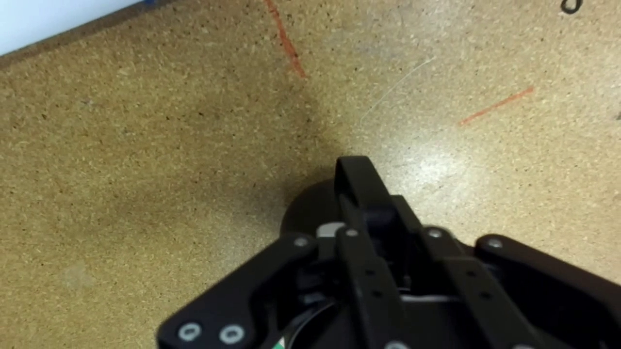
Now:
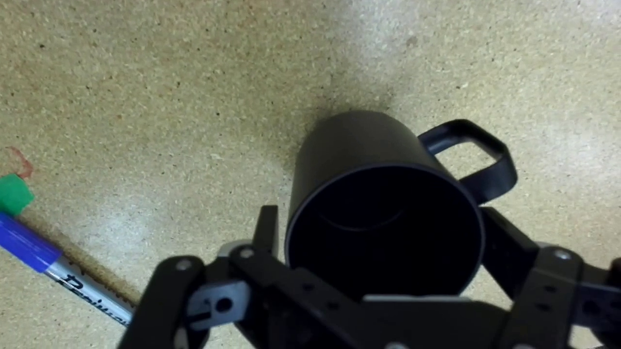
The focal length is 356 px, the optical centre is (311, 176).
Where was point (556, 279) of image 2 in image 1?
on the gripper
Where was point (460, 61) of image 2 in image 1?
out of view
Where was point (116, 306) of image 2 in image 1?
out of view
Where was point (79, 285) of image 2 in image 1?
out of view
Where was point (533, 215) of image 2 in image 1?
out of view
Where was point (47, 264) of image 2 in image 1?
out of view
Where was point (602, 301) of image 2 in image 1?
on the gripper
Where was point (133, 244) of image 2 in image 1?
out of view
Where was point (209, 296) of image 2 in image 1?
on the gripper
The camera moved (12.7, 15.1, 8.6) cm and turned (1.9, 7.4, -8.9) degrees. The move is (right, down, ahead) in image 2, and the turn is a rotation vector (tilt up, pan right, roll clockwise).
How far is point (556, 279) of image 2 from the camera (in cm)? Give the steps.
Same point in image 1: it moves with the camera, so can't triangulate
Depth ≈ 9.6 cm
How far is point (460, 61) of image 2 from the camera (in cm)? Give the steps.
Same point in image 1: out of view, so can't triangulate
Depth ≈ 22.8 cm
